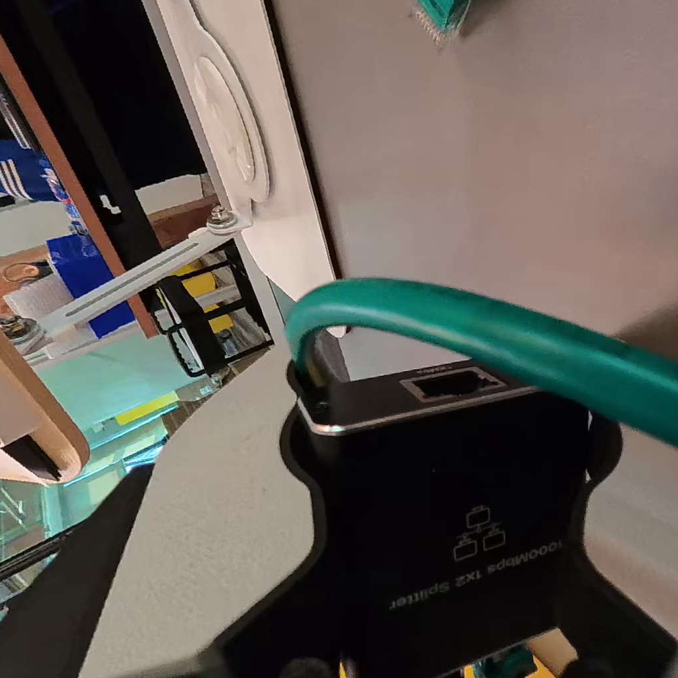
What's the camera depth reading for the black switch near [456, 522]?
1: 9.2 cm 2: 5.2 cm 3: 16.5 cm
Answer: 1
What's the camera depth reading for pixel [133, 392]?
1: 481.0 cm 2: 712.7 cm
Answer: 1
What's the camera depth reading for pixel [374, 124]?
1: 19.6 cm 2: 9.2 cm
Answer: 1
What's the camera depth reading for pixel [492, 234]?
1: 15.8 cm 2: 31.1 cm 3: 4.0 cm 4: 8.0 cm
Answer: 1
